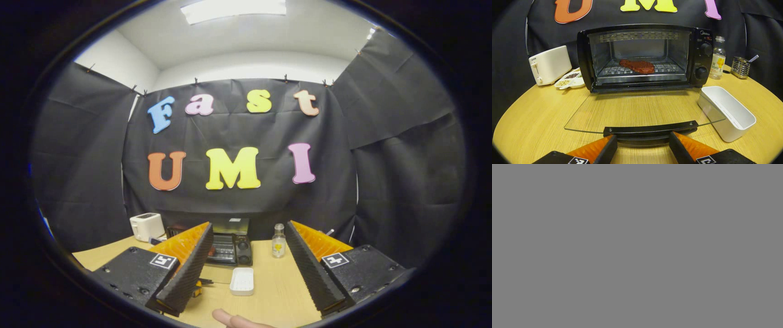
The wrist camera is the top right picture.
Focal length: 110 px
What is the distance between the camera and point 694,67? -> Depth: 24.4 cm.
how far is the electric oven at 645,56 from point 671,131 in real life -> The distance is about 38.1 cm.
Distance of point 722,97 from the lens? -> Maybe 20.6 cm.
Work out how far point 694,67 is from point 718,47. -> Approximately 18.6 cm.
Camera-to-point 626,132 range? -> Depth: 13.7 cm.
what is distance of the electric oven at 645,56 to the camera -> Close to 45.9 cm.
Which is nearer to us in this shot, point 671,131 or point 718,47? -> I'd say point 671,131.
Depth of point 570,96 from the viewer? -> Approximately 29.6 cm.
